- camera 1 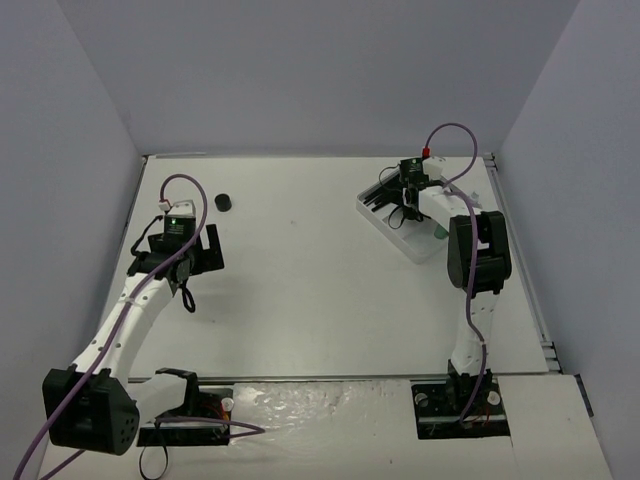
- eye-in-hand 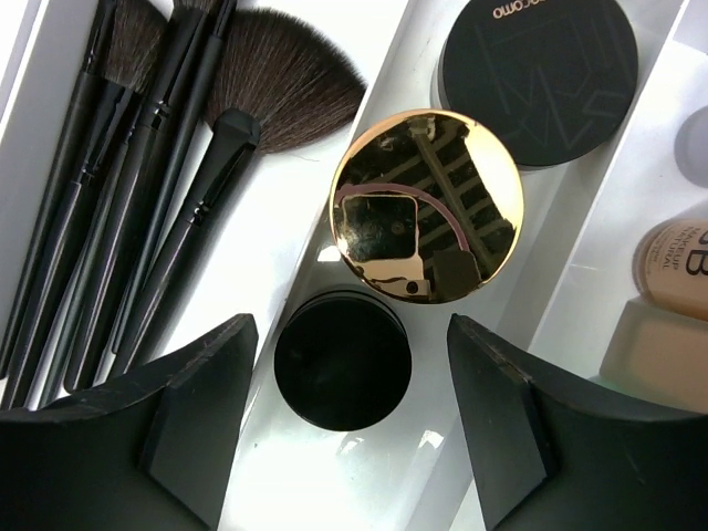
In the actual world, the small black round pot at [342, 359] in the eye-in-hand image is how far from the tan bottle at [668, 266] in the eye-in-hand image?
About 11.7 cm
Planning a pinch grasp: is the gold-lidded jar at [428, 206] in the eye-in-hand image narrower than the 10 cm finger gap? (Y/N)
Y
